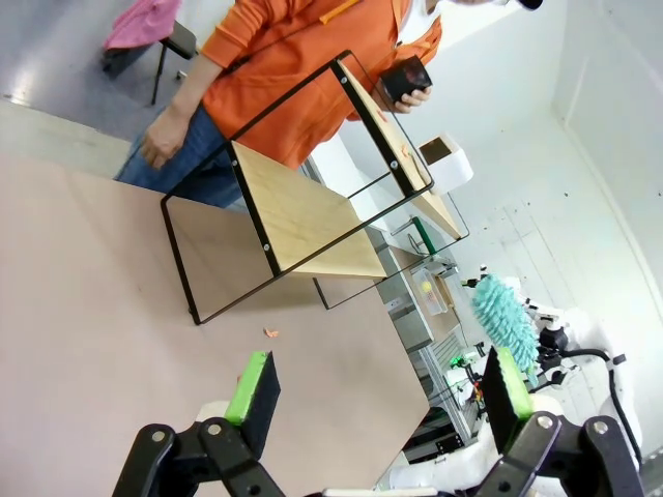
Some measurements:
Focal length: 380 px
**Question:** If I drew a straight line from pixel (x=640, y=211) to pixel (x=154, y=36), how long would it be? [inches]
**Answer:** 131.8

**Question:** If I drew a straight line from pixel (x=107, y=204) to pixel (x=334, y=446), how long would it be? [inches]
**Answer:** 21.9

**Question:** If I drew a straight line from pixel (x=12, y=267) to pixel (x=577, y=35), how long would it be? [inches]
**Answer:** 132.7

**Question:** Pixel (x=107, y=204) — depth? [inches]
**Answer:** 17.6

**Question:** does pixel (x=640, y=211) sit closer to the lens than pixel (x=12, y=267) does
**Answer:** No.

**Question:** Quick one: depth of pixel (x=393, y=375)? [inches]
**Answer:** 42.4

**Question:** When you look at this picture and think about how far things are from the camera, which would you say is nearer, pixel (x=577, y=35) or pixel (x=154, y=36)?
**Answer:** pixel (x=154, y=36)

